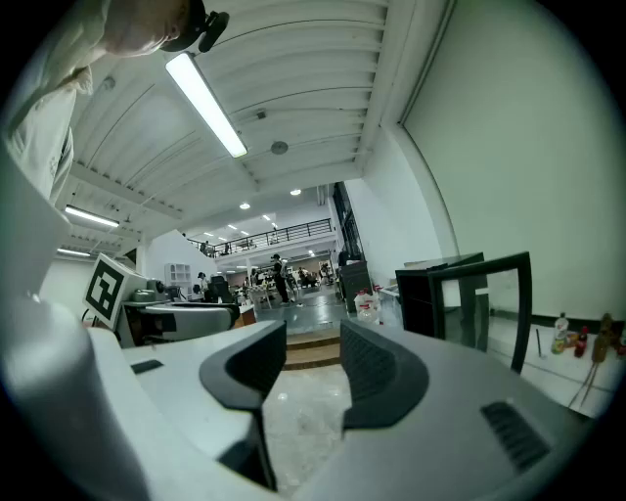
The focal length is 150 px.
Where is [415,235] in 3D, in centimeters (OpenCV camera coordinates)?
(113.8, -12.8, 142.0)

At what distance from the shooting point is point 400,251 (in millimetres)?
1811

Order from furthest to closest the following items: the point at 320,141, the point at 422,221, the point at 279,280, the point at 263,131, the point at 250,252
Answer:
1. the point at 250,252
2. the point at 279,280
3. the point at 320,141
4. the point at 263,131
5. the point at 422,221

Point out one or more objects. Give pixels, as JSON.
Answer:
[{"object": "hall", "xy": [293, 284]}]

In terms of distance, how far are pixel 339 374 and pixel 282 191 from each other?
2.79m

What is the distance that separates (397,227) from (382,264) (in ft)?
3.00

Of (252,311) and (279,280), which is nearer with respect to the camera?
(252,311)

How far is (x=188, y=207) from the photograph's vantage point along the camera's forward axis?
2420mm

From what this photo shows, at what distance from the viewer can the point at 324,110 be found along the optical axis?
4.420 ft

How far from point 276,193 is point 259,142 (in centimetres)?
100.1

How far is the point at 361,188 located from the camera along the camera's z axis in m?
2.71

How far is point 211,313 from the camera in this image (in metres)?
0.12

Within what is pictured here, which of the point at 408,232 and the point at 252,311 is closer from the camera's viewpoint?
the point at 408,232

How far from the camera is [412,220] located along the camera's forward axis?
4.677 ft

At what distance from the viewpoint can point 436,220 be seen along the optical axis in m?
1.10

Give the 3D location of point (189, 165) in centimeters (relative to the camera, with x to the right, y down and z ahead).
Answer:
(-173.9, -115.2, 156.3)

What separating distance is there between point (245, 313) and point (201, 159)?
7.565 feet

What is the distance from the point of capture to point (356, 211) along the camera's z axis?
339.3cm
